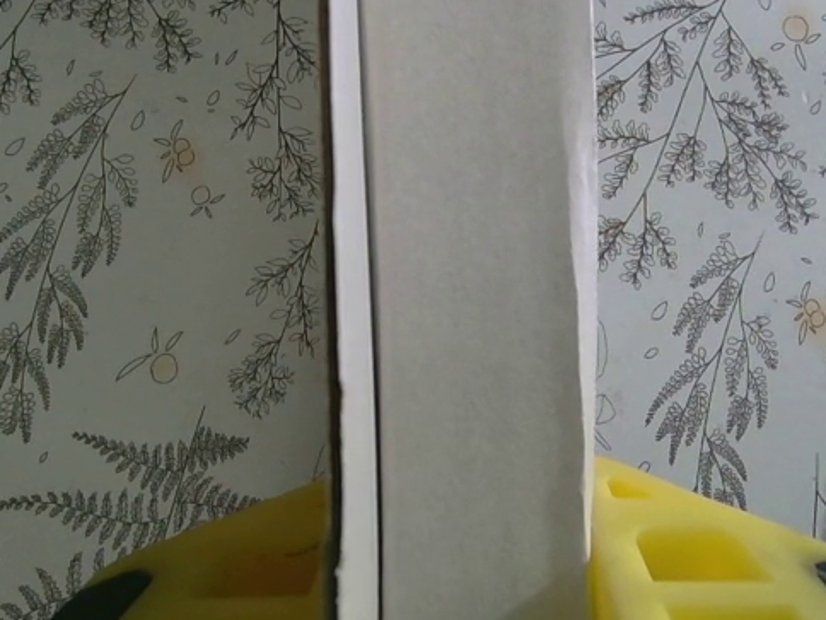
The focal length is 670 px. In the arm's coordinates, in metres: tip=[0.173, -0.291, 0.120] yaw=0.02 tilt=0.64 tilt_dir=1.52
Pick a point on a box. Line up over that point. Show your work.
Box: at (463, 181)
Going straight down, the gripper lands at: (481, 493)
Error right in the picture ~ -0.003 m
Error up in the picture ~ 0.036 m
Picture right, in the arm's axes = (cos(yaw), sin(yaw)) = (cos(0.02), sin(0.02)) = (1.000, 0.020)
Picture up, in the arm's axes = (-sin(yaw), cos(yaw)) = (-0.020, 1.000)
Move = error right * picture right + error up * picture up = -0.003 * (1.000, 0.020) + 0.036 * (-0.020, 1.000) = (-0.004, 0.036) m
Target = tip + move = (0.173, -0.291) + (-0.004, 0.036) = (0.169, -0.255) m
Distance to move = sqrt((-0.004)**2 + 0.036**2) = 0.036 m
Lined up to begin with (within 0.02 m)? 0.036 >= 0.02, so no
